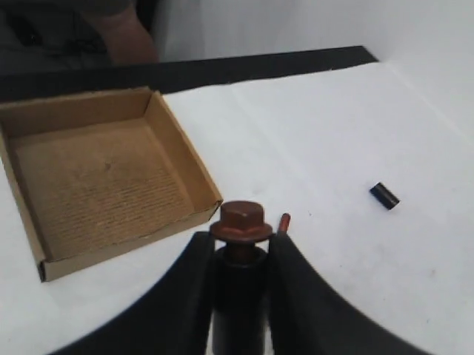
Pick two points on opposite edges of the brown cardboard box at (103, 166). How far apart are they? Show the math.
Physical span ~ 15.4 cm
Edges: (15, 196), (187, 139)
Span in the image = sqrt((187 - 15)**2 + (196 - 139)**2) = 181 px
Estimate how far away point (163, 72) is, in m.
0.481
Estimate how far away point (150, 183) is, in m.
0.363
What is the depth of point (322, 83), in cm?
59.7
